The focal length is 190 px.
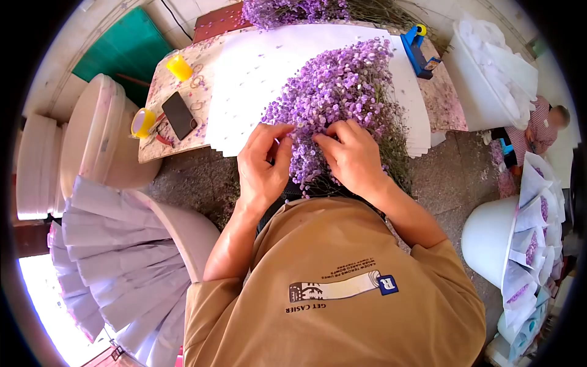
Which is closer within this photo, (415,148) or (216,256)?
(216,256)

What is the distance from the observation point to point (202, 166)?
1139mm

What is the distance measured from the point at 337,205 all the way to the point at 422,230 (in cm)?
18.0

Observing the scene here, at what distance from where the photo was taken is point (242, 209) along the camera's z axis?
0.28 m

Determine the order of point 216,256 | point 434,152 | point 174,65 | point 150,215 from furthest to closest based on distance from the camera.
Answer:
point 434,152, point 150,215, point 174,65, point 216,256

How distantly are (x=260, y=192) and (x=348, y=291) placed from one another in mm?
177

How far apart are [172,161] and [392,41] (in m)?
1.48

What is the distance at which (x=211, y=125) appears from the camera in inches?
18.54

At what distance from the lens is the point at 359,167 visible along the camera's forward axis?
273 mm

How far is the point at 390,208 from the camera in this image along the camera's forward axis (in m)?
0.30

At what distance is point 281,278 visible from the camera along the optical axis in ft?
0.79

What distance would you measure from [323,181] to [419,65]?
0.56 meters

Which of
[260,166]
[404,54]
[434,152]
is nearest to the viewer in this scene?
[260,166]

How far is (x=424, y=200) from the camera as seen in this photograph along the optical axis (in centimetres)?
110.8

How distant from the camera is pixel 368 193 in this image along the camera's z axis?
0.966ft

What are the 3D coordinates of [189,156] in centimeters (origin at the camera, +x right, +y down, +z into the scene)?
(-76.7, -24.2, 113.3)

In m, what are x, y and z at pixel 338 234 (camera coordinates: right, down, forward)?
(0.063, 0.071, 0.300)

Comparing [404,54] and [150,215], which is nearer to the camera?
[404,54]

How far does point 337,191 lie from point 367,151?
0.14 m

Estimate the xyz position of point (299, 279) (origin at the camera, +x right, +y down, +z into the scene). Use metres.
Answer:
(0.000, 0.119, 0.236)

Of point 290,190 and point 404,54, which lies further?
point 404,54

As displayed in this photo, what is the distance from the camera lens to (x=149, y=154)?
0.49m

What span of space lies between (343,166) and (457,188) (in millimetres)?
1442
